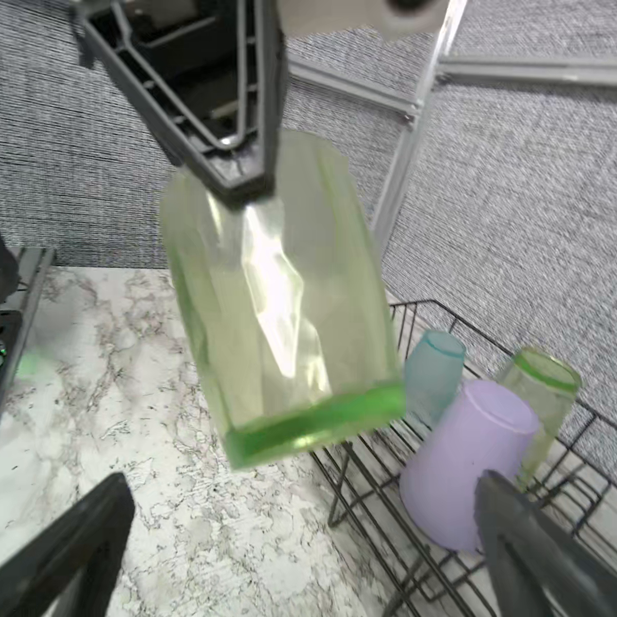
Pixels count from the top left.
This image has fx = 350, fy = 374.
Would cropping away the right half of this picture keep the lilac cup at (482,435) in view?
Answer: No.
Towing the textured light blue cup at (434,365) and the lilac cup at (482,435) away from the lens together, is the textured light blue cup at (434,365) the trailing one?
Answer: No.
